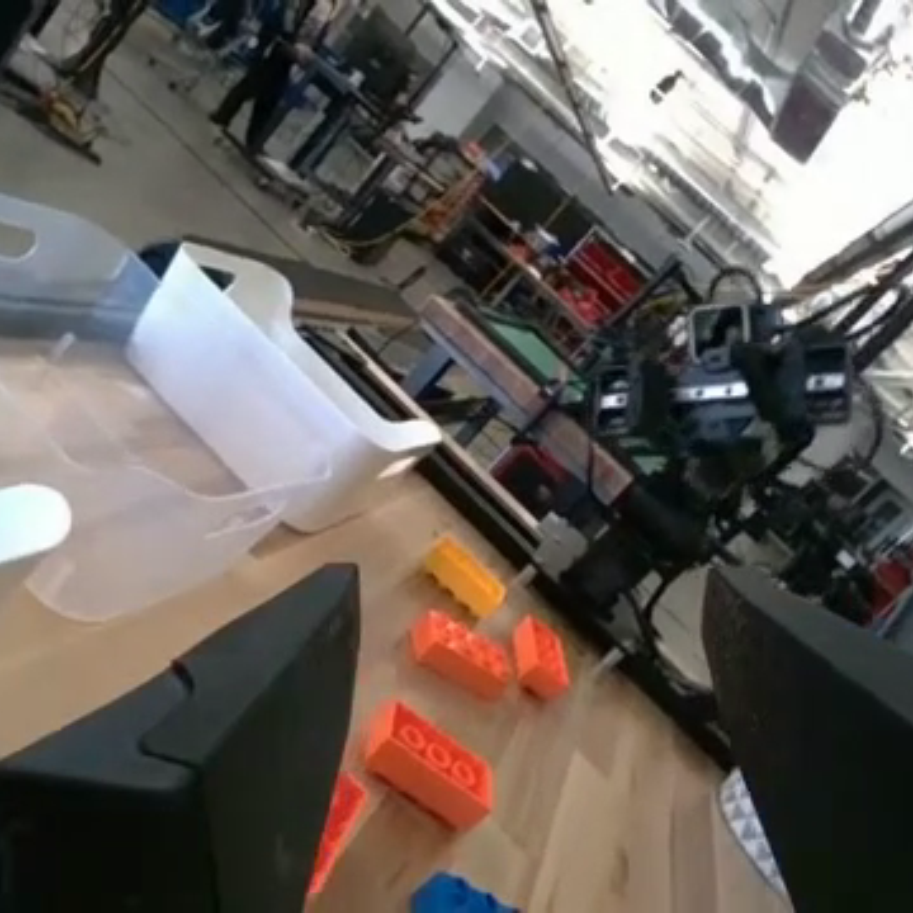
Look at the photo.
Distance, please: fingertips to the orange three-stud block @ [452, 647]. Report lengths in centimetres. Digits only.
39.7

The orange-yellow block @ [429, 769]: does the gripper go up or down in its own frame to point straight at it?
down

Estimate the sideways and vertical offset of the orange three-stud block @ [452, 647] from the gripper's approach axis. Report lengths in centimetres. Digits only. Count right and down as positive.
(-2.3, 21.7)

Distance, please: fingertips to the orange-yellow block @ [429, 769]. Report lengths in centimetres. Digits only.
30.0

